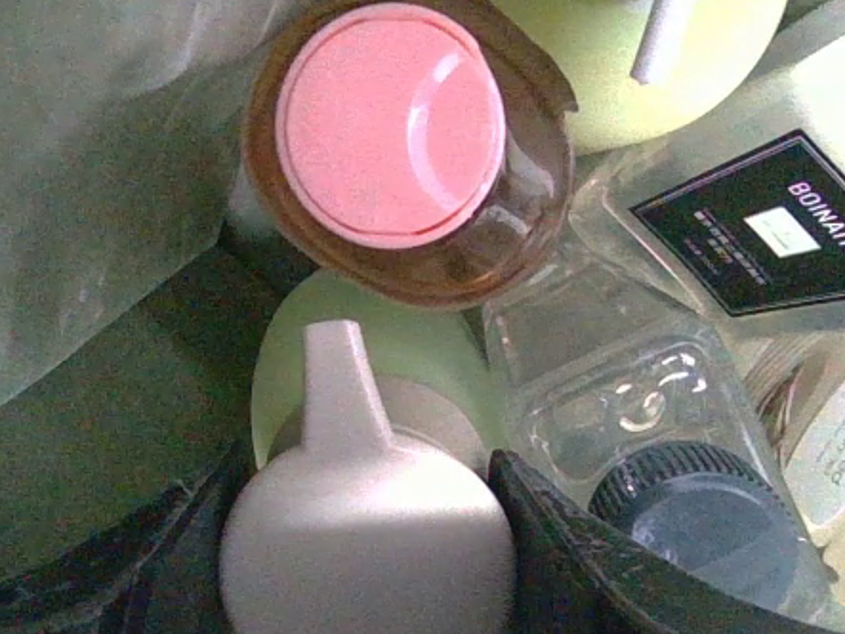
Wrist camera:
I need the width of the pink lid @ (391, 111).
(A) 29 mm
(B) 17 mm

A

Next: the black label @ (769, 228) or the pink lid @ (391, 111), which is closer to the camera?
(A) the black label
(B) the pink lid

B

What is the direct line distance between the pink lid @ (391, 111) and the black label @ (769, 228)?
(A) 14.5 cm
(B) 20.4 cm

A

